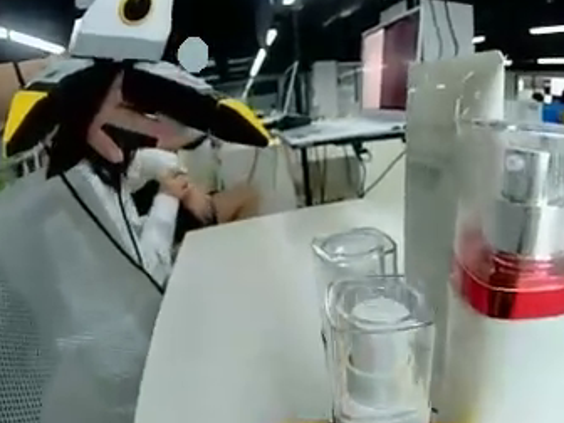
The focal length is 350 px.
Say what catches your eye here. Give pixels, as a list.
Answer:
- red band [526,297]

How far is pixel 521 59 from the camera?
4.00 meters

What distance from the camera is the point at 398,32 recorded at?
673 mm

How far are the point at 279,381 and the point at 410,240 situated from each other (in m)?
0.14

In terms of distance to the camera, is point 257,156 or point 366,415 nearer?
point 366,415

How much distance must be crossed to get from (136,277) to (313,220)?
293 mm

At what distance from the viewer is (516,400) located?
0.08 metres

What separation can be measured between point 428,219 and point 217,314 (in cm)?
25.3

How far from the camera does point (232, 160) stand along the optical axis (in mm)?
1852

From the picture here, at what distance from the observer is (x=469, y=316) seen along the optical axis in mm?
80

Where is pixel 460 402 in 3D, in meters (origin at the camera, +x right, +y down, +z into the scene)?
(0.052, 0.058, 0.086)

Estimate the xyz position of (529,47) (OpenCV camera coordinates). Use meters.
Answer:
(3.347, -2.611, 3.867)

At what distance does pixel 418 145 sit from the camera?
0.436 ft

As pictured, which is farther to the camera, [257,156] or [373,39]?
[257,156]

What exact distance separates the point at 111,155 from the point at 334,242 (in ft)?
0.81

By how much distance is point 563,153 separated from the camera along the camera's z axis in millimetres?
64

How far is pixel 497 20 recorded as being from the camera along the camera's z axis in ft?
13.08

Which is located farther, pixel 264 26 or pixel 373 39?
pixel 264 26
